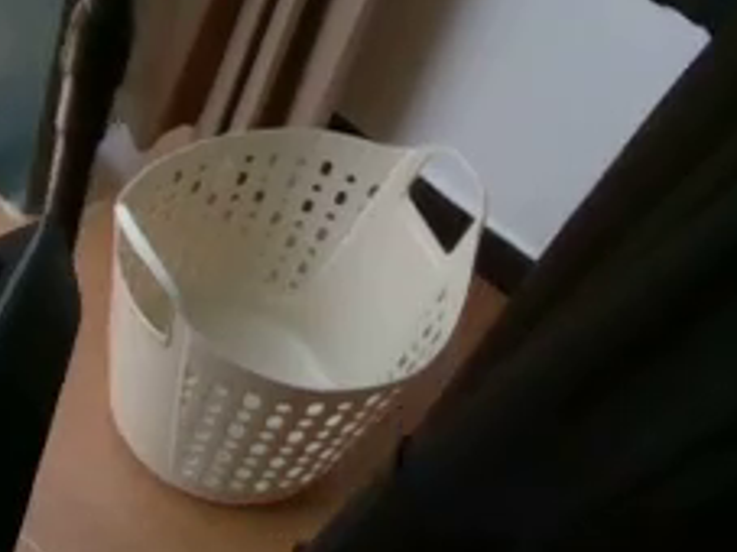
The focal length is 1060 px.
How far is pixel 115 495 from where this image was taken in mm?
1287

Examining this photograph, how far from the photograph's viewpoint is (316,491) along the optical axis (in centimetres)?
138.7

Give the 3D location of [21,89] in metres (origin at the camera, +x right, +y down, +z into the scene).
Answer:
(-0.467, -0.251, 1.429)

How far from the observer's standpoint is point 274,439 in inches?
46.95

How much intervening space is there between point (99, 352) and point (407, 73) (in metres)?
0.639

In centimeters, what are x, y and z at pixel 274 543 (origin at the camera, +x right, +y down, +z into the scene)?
(-11.9, 33.8, 132.7)

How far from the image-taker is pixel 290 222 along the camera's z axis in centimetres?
142.1

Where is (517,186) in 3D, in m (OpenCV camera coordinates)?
(0.235, -0.141, 1.660)

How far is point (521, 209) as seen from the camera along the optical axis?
5.522ft

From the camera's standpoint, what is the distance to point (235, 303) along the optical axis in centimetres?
143.7

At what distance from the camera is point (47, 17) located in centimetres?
134.4

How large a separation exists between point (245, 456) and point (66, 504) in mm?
229

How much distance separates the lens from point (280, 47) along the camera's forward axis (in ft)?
4.843

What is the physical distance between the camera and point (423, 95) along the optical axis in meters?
1.655

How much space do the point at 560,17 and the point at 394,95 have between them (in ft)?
1.046
